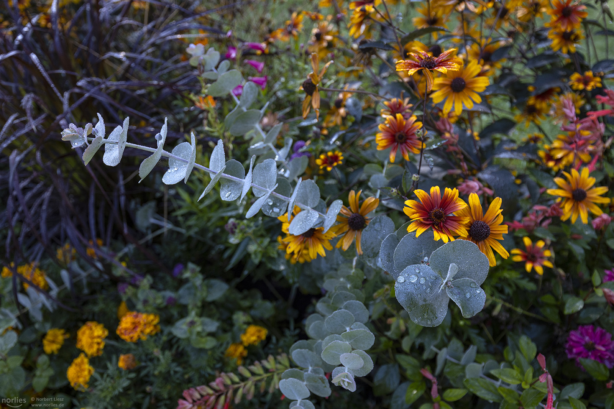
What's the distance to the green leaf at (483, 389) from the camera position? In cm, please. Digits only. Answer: 43.9
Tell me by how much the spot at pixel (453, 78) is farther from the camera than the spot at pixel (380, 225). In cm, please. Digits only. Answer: 7.1
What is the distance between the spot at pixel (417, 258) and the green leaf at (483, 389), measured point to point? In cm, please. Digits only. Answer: 20.0
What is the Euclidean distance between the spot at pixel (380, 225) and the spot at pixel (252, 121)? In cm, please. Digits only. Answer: 20.5
